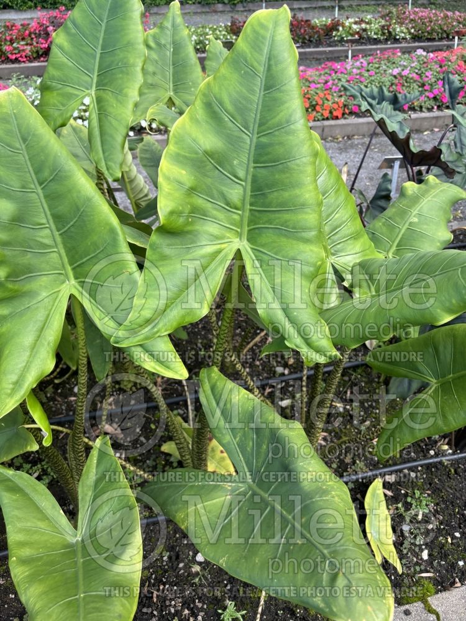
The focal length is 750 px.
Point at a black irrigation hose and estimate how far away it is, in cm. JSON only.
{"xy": [194, 397], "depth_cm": 135.1}
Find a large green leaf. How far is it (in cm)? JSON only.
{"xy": [239, 198], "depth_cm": 88.2}
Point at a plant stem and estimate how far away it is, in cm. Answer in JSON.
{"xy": [216, 362], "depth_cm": 103.0}
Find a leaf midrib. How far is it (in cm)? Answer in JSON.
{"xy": [252, 148], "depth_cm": 84.7}
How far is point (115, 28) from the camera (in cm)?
105.9
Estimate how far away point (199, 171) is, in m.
0.860
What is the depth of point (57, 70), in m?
1.087
